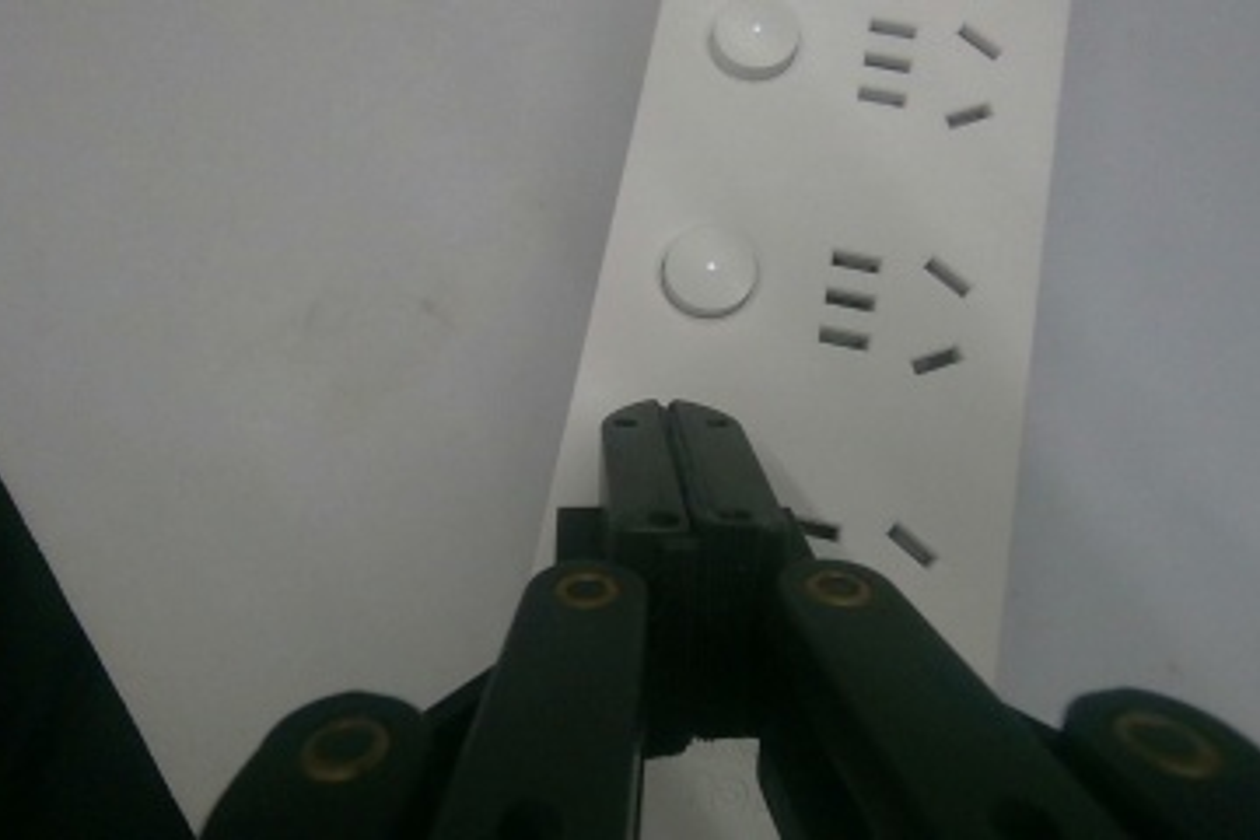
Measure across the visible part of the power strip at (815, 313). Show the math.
True span ≈ 6.6 cm
Edges: (600, 290), (1032, 338)
Apparent span = √((1032 − 600)² + (338 − 290)²) = 435 px
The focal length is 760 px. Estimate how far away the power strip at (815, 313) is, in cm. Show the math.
Depth = focal length × true span / apparent span = 760 × 6.6 / 435 = 11.5 cm
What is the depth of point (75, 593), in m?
0.14
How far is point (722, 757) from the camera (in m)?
0.09
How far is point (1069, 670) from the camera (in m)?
0.14
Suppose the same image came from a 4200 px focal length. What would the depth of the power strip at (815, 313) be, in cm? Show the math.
Depth = focal length × true span / apparent span = 4200 × 6.6 / 435 = 63.7 cm
